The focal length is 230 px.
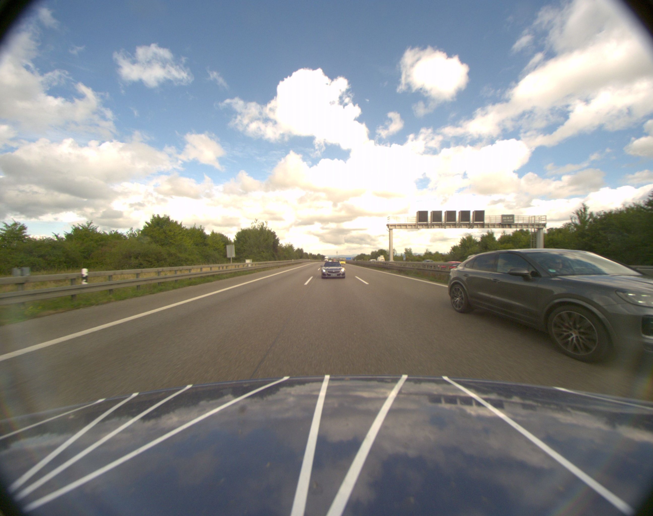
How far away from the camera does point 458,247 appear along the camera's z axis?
6073 cm

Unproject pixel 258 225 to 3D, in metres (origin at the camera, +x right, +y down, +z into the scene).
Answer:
(-13.28, -6.78, 43.92)

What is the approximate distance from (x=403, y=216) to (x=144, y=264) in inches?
1198

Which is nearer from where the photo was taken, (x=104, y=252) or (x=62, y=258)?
(x=62, y=258)

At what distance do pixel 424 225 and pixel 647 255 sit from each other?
882 inches

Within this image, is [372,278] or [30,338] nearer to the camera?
[30,338]

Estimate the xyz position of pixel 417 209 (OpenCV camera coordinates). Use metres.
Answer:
(11.96, -6.83, 30.64)

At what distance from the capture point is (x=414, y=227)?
31172 mm

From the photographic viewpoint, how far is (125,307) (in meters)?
8.22

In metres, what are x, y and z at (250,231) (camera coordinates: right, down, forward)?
(-15.09, -5.64, 44.86)

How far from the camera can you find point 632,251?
25.9 metres

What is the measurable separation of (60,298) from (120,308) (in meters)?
1.50

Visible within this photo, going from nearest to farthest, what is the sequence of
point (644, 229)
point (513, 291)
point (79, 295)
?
1. point (513, 291)
2. point (79, 295)
3. point (644, 229)

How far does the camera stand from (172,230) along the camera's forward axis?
91.2 feet

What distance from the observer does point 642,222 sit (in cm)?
2776

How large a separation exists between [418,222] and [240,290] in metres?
25.9

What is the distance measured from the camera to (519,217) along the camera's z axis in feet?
101

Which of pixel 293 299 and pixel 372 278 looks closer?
pixel 293 299

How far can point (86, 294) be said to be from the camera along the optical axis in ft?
26.3

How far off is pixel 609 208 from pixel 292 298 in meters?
45.7

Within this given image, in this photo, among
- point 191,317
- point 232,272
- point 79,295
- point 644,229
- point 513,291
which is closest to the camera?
point 513,291

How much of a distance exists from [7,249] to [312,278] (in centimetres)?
3174

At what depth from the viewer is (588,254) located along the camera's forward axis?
31.7m
